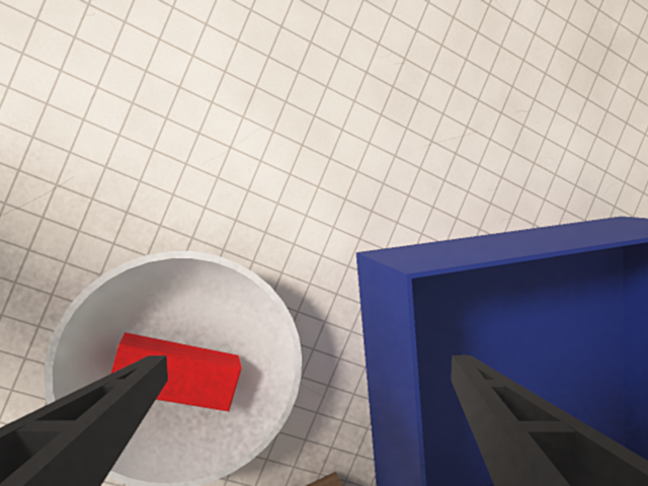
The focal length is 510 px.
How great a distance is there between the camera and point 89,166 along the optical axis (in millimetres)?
230

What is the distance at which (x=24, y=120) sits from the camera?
222 millimetres

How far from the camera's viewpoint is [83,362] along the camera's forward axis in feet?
0.738

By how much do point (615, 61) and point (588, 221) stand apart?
3.66 inches

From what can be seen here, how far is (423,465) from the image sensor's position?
21.3cm

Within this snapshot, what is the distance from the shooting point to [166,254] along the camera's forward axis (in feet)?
0.701

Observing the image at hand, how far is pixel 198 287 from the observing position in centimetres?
24.0

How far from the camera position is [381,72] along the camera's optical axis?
0.845ft

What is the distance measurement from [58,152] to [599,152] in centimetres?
28.7

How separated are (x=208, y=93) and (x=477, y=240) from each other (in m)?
0.153

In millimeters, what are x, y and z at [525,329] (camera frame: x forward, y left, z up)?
(293, -117, -50)

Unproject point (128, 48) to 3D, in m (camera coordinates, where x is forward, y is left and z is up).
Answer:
(0.228, 0.087, 0.087)

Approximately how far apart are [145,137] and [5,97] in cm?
5.7

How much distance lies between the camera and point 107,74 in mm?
228
